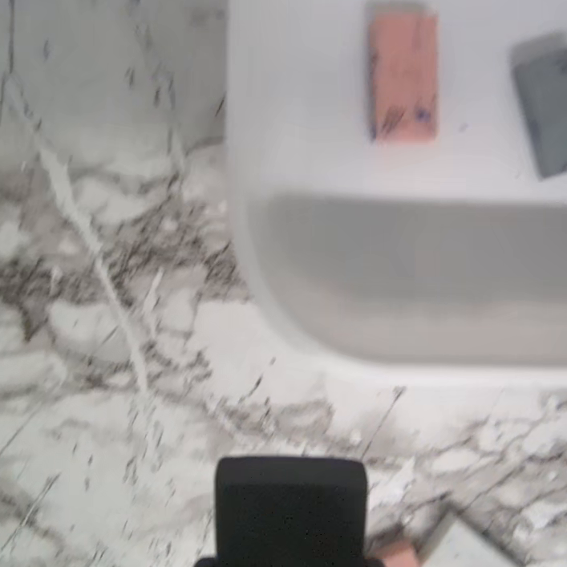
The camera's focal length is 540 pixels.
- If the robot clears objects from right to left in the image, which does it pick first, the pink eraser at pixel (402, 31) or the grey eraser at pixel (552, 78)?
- the grey eraser
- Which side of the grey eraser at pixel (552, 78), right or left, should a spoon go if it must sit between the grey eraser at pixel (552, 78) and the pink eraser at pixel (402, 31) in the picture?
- left
